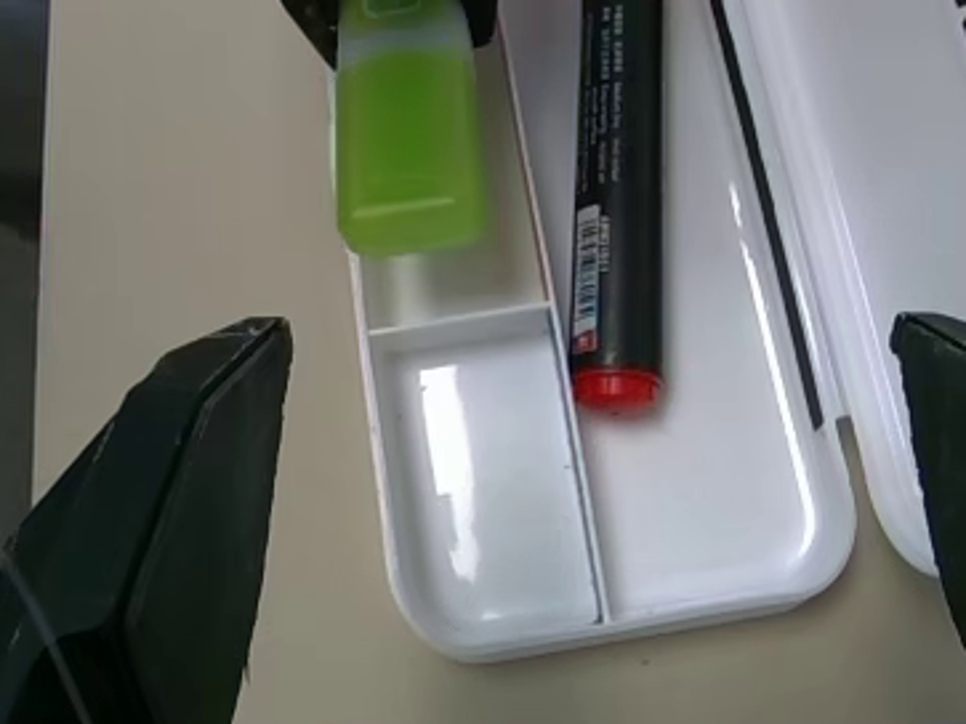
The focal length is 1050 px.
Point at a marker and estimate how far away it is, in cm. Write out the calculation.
Location: (621, 155)
Opposite edges: (578, 135), (661, 135)
Span in the image = 661 − 578 = 83 px
True span ≈ 1.7 cm
Depth = focal length × true span ÷ span in the image = 1050 × 1.7 ÷ 83 = 21.5 cm
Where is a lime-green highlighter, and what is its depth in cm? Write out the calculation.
Location: (408, 142)
Opposite edges: (341, 25), (463, 19)
Span in the image = √((463 − 341)² + (25 − 19)²) = 122 px
True span ≈ 2.4 cm
Depth = focal length × true span ÷ span in the image = 1050 × 2.4 ÷ 122 = 20.7 cm
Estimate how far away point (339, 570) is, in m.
0.206
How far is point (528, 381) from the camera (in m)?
0.212
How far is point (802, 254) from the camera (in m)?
0.210
